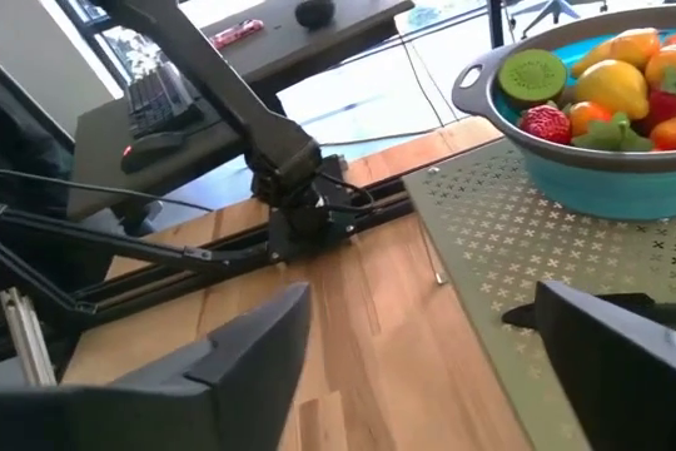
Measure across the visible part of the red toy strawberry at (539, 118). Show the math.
Actual size ≈ 3.0 cm
Endpoints: (523, 114), (570, 128)
Size in pixels = √((570 − 523)² + (128 − 114)²) = 49 px
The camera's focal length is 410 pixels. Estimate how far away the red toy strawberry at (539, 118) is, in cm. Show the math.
Distance from the camera = focal length × actual size ÷ size in pixels = 410 × 3.0 ÷ 49 = 25.1 cm
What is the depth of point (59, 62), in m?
2.737
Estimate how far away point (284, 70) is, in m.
0.795
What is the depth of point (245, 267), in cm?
56.9
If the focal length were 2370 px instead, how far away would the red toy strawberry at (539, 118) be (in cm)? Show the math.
Distance from the camera = focal length × actual size ÷ size in pixels = 2370 × 3.0 ÷ 49 = 145.1 cm
